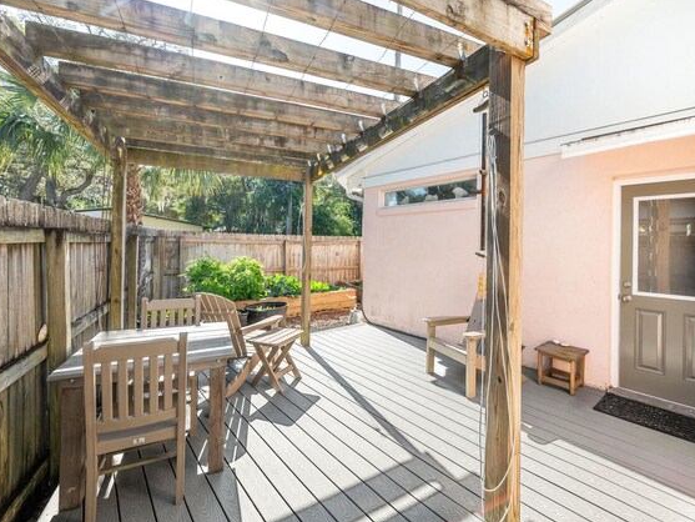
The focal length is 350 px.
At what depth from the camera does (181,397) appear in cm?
207

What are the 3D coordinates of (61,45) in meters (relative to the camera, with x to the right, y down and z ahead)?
(-1.65, -1.25, 2.15)

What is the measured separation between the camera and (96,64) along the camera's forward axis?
88.6 inches

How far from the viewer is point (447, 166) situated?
509 centimetres

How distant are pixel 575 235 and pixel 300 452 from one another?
11.6 ft

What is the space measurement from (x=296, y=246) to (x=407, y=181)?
440 centimetres

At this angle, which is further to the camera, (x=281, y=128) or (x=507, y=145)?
(x=281, y=128)

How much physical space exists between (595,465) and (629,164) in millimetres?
2802

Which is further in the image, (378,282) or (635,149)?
(378,282)

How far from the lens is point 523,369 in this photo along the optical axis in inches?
167

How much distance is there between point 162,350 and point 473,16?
2.18 m

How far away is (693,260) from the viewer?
10.0ft

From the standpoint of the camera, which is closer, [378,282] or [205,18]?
[205,18]

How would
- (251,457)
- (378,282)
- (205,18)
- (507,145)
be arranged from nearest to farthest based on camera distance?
(507,145) < (205,18) < (251,457) < (378,282)

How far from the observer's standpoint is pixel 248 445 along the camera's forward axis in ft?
8.66

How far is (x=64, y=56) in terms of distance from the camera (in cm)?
222

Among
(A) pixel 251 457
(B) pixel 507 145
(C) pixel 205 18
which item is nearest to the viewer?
(B) pixel 507 145

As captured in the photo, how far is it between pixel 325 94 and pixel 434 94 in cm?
83

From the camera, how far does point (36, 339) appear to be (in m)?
2.26

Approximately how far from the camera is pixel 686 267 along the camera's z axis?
3.10 m

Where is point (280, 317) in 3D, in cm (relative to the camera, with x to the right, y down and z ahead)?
(-81, 69, 437)

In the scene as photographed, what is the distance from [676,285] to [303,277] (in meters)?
4.18

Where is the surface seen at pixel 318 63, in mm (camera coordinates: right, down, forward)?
(-176, -1255, 2270)
